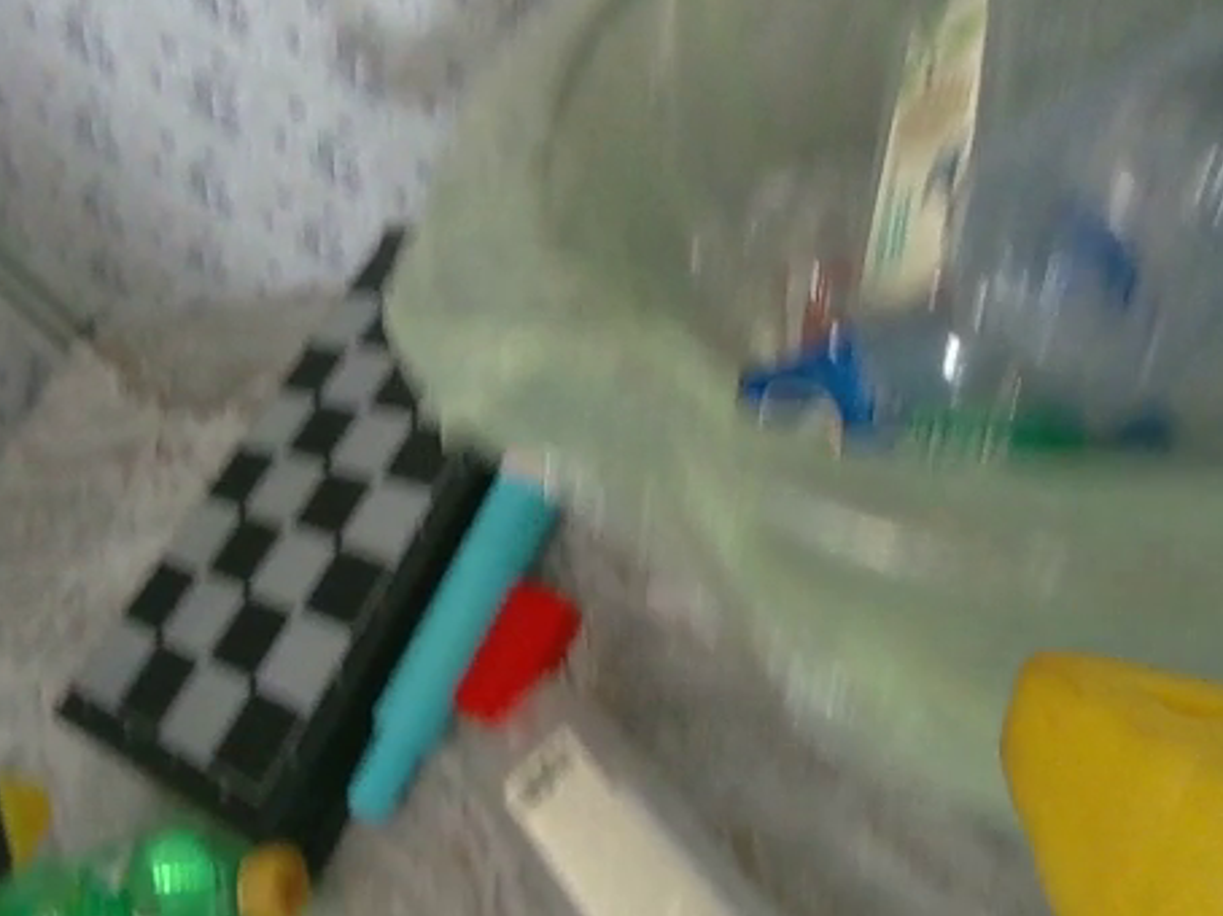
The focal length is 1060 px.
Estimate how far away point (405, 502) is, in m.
0.535
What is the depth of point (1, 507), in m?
0.777
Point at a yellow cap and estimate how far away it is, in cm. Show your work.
Location: (273, 890)
Edges: (238, 889), (311, 889)
Size in the image = 311 − 238 = 73 px
Real size ≈ 3.0 cm
Distance from the camera = focal length × real size ÷ size in the image = 1060 × 3.0 ÷ 73 = 43.6 cm
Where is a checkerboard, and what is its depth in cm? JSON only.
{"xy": [238, 674], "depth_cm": 50.9}
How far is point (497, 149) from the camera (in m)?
0.244
